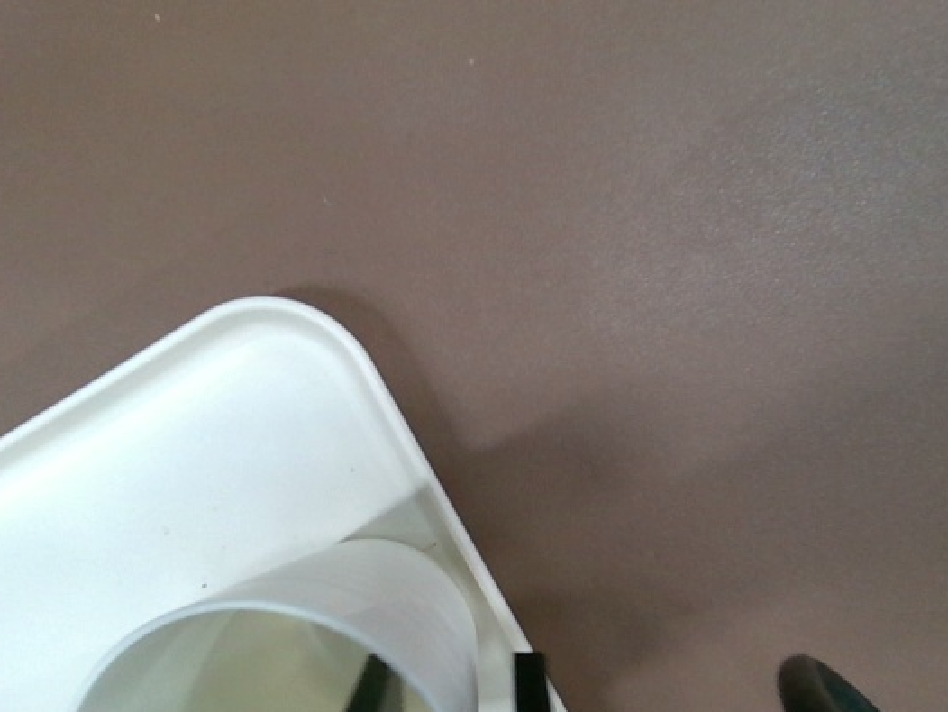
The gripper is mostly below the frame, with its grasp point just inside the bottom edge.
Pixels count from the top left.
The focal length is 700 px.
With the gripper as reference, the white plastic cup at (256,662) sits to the left.
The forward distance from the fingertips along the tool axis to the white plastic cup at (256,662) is 2.6 cm.
